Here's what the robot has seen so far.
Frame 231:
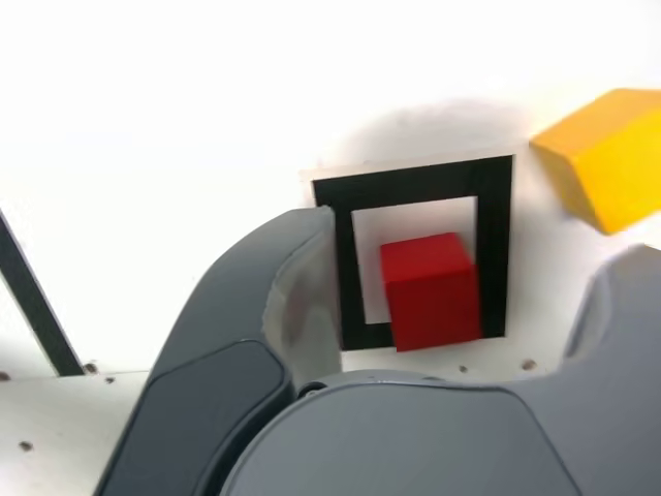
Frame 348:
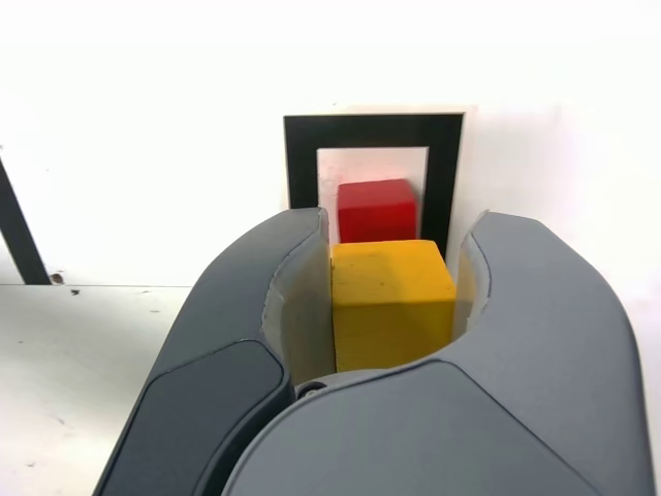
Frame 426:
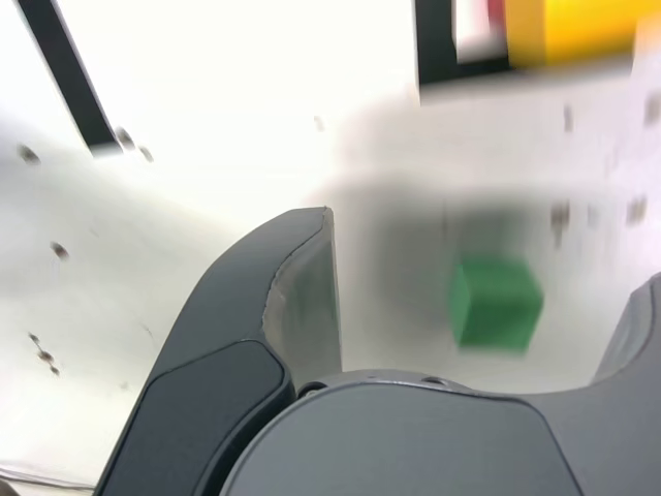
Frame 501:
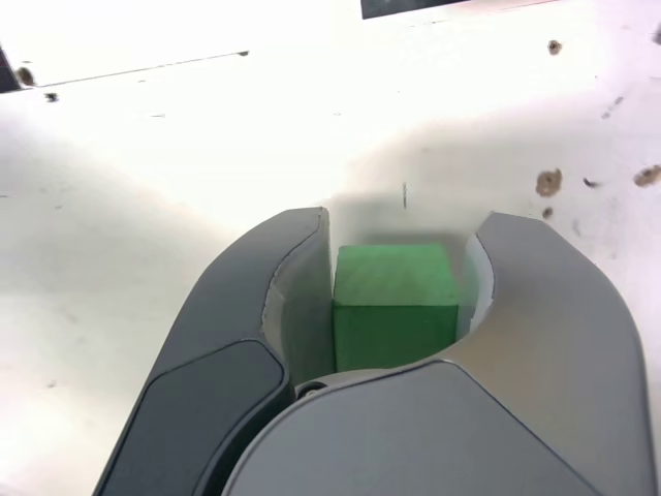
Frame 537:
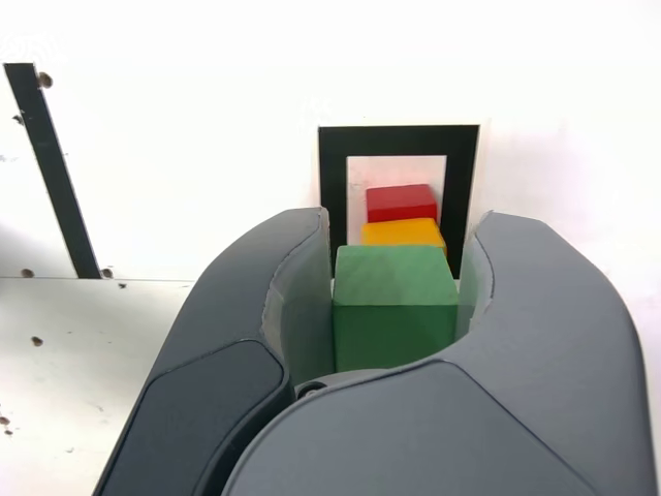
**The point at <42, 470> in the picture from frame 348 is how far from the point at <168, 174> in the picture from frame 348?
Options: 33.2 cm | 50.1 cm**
33.2 cm

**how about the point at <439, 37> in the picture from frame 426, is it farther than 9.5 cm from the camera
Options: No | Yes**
Yes

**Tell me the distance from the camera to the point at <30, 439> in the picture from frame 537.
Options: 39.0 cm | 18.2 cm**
39.0 cm

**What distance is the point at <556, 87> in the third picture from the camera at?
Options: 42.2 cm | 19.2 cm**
19.2 cm

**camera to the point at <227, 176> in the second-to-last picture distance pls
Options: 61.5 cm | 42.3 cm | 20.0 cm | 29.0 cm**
20.0 cm

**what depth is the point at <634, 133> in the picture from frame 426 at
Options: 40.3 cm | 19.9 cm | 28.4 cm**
19.9 cm

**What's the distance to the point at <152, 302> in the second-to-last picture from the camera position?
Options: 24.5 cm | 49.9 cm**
24.5 cm

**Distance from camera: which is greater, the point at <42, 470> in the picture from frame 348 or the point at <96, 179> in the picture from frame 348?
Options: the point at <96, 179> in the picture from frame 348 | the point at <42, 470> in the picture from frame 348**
the point at <42, 470> in the picture from frame 348

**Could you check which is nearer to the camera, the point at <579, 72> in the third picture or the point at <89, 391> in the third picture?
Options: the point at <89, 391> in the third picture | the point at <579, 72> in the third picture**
the point at <579, 72> in the third picture

